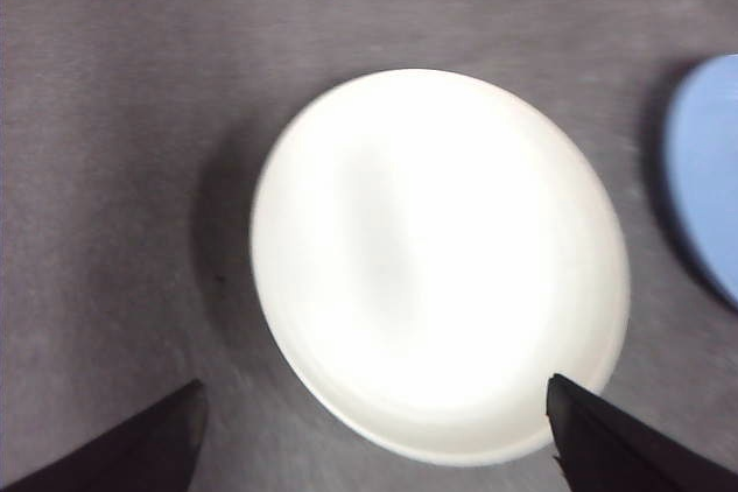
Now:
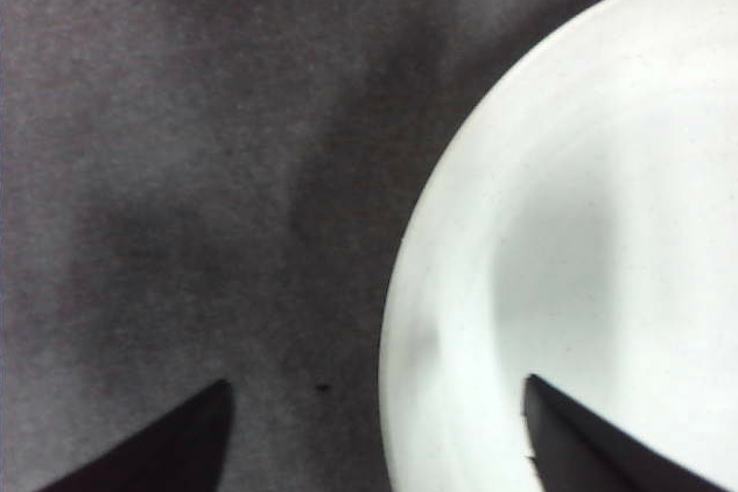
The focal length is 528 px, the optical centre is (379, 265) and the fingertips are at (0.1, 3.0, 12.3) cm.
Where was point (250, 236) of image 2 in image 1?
[176, 195]
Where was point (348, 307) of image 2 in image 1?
[234, 235]
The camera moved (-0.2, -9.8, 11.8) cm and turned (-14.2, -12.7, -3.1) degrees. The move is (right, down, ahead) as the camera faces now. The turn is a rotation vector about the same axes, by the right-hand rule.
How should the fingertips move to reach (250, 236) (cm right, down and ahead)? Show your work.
Match in image 1: (176, 195)
Lens distortion: small
Corrected for the turn = (176, 195) rotated by (14.2, 12.7, 3.1) degrees = (301, 54)
Disparity in y = 54 - 236 = -182 px
Pixels from centre = 54 - 265 = -211 px
Depth = (focal length * move down - pixels from centre * move ahead) / disparity = (528 * (-9.8) - (-211) * 11.8) / (-182) = (-5174.4 - (-2489.8)) / (-182) = -2684.6 / (-182) = 14.8 cm
Right of the camera = (x - centre x) * depth / focal length = (250 - 379) * 14.8 / 528 = -3.6 cm
Down from the camera = (y - centre y) * depth / focal length = (236 - 265) * 14.8 / 528 = -0.8 cm
From the fingertips = (right, down, depth) - fingertips = (-3.6, -0.8, 14.8) - (0.1, 3.0, 12.3) = (-3.7, -3.8, 2.5) cm
Between the fingers? no
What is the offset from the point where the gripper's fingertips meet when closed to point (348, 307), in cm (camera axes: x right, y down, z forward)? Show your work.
Match in image 1: (234, 235)
Lens distortion: small
Corrected for the turn = (234, 235) rotated by (14.2, 12.7, 3.1) degrees = (357, 97)
Disparity in y = 97 - 307 = -210 px
Pixels from centre = 97 - 265 = -168 px
Depth = (focal length * move down - pixels from centre * move ahead) / disparity = (528 * (-9.8) - (-168) * 11.8) / (-210) = (-5174.4 - (-1982.4)) / (-210) = -3192 / (-210) = 15.2 cm
Right of the camera = (x - centre x) * depth / focal length = (348 - 379) * 15.2 / 528 = -0.9 cm
Down from the camera = (y - centre y) * depth / focal length = (307 - 265) * 15.2 / 528 = 1.2 cm
From the fingertips = (right, down, depth) - fingertips = (-0.9, 1.2, 15.2) - (0.1, 3.0, 12.3) = (-1.0, -1.8, 2.9) cm
Between the fingers? no
